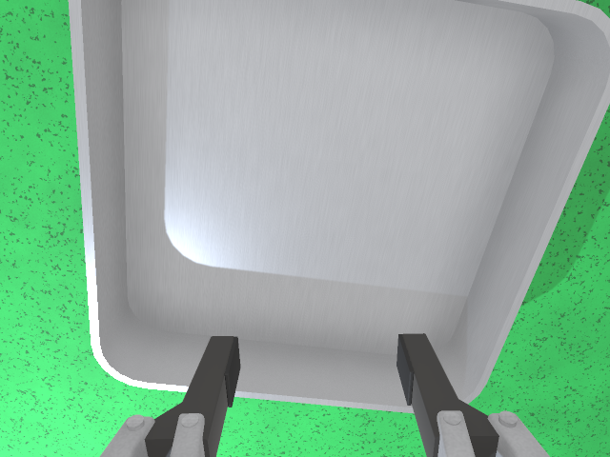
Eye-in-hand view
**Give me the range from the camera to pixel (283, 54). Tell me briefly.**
The picture puts pixel (283, 54) at a depth of 0.264 m.

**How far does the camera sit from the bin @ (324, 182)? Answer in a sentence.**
Looking through the camera, the bin @ (324, 182) is about 0.299 m away.

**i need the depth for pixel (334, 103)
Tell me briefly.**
In camera coordinates, pixel (334, 103) has a depth of 0.277 m.

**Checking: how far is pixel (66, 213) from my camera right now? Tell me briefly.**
From the lens, pixel (66, 213) is about 0.308 m away.

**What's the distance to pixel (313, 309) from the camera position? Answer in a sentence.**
As far as I can tell, pixel (313, 309) is 0.344 m from the camera.

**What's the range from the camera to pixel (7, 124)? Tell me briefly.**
In camera coordinates, pixel (7, 124) has a depth of 0.281 m.

